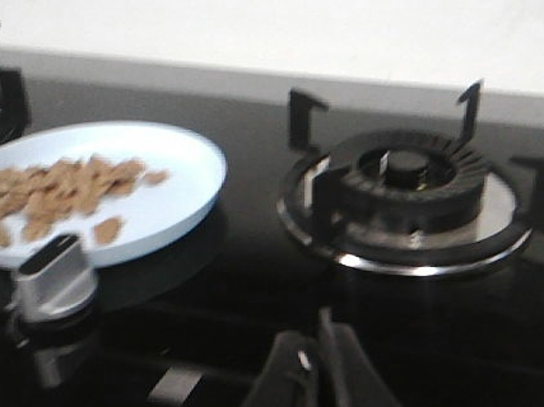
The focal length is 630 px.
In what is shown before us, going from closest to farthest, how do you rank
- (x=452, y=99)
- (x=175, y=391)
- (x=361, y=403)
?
(x=361, y=403), (x=175, y=391), (x=452, y=99)

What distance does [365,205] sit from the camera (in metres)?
0.401

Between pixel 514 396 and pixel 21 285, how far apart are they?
0.803ft

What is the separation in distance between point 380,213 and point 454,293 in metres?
0.069

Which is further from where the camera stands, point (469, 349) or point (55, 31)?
point (55, 31)

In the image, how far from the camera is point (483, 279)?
1.217 ft

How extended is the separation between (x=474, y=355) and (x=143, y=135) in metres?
0.320

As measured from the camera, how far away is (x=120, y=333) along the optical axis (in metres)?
0.336

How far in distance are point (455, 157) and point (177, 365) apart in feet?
0.823

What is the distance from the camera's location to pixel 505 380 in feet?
0.981

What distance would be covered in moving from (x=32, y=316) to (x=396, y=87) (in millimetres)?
481

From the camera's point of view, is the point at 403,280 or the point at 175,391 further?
the point at 403,280

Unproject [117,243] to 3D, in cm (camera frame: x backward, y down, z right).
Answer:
(-36.9, 2.3, -8.9)

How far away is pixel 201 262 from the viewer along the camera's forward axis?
0.391 metres

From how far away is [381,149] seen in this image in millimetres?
463

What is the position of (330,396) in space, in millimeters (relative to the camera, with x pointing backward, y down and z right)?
(-90, 28, 8)

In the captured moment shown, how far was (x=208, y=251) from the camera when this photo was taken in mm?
402

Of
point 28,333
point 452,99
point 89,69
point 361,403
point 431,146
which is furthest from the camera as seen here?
point 89,69

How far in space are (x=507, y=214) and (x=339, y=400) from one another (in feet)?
1.181

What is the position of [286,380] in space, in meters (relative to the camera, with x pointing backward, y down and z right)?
(-0.092, 0.026, 0.002)

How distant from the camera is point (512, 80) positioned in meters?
0.661

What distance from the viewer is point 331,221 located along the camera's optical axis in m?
0.384

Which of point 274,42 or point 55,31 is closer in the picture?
point 274,42
